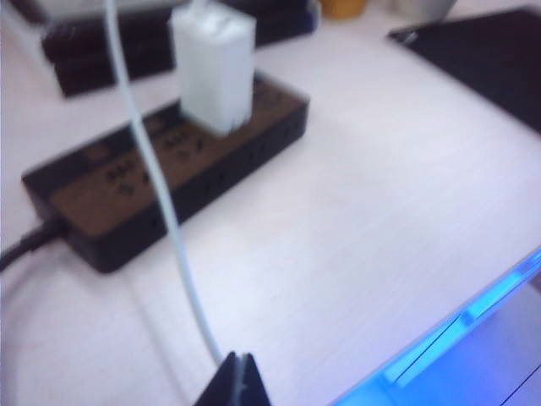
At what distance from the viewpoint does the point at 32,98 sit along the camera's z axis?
12.29 inches

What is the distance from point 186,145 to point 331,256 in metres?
0.115

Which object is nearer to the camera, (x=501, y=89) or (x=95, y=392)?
(x=95, y=392)

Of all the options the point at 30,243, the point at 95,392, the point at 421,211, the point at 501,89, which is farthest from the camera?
the point at 501,89

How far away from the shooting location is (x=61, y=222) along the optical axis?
0.200 metres

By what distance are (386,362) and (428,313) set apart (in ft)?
0.133

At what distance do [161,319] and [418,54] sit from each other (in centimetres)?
38.9

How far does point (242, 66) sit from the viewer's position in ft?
0.765

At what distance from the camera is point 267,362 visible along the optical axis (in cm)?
18.9

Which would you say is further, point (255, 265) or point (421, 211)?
point (421, 211)

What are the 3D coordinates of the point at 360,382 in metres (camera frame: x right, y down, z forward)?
(0.040, 0.087, 0.187)

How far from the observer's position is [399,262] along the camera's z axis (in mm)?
237

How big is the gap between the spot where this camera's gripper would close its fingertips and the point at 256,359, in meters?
0.102

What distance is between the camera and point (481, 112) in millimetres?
365

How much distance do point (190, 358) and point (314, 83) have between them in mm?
277

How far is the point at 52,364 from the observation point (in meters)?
0.178

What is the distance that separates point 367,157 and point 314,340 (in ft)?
0.520

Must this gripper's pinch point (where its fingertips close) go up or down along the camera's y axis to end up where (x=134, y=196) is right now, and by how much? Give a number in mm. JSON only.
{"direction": "up", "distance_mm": 42}

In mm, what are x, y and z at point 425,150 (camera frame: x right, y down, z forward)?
(122, -45, 318)

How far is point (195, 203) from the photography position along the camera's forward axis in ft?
0.782

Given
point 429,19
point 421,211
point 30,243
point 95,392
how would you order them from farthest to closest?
point 429,19, point 421,211, point 30,243, point 95,392

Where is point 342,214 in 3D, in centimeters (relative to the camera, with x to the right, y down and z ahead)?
(4.4, 0.7, 26.0)

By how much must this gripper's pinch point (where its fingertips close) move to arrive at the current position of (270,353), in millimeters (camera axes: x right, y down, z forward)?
(5, 37, 97)

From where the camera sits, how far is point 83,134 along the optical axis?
290mm

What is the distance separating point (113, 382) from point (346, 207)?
0.559 ft

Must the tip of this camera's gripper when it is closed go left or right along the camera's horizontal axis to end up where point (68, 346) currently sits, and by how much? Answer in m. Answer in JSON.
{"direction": "left", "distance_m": 0.091}
